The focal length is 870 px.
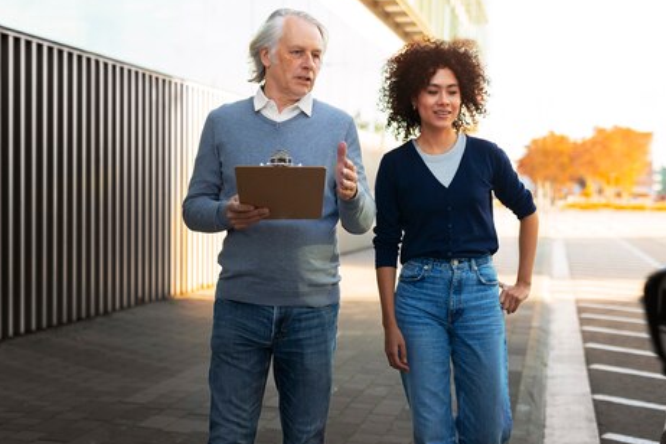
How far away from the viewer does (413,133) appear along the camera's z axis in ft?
11.8

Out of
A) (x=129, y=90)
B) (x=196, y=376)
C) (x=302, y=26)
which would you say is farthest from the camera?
(x=129, y=90)

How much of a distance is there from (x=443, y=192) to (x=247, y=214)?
0.76m

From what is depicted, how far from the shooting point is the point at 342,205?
303 centimetres

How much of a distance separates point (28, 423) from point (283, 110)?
3179 mm

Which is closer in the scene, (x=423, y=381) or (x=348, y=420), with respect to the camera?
(x=423, y=381)

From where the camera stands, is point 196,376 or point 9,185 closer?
point 196,376

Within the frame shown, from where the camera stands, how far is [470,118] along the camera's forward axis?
3.55m

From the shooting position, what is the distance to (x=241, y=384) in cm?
295

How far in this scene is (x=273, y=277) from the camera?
290 cm

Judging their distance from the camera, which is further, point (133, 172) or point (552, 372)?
point (133, 172)

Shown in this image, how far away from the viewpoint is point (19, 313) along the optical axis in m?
8.05

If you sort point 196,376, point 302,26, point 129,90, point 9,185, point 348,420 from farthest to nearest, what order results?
point 129,90, point 9,185, point 196,376, point 348,420, point 302,26

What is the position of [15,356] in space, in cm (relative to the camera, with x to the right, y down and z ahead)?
(-258, 109, 720)

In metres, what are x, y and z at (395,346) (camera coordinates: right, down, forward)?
(0.23, 0.45, 3.16)

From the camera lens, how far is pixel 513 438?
16.1 ft

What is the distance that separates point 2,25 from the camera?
25.2ft

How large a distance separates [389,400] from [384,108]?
2.84 metres

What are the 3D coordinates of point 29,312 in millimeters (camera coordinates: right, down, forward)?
(-2810, 834, 8211)

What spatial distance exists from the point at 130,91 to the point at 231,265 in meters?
7.42

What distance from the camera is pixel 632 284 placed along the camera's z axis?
45.8 feet

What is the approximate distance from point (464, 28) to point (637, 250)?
62.4 ft

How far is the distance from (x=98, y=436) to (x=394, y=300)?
2.54 metres
